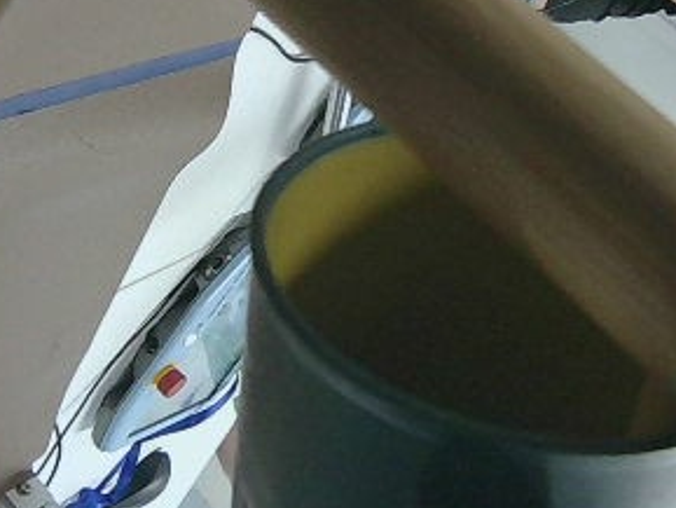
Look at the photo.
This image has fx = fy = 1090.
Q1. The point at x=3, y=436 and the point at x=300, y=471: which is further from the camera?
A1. point at x=3, y=436

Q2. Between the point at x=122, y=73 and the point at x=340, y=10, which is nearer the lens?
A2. point at x=340, y=10

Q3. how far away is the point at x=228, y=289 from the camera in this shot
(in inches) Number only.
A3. 40.8

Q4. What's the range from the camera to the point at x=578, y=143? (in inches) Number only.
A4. 5.0

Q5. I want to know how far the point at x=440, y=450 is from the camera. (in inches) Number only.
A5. 5.3

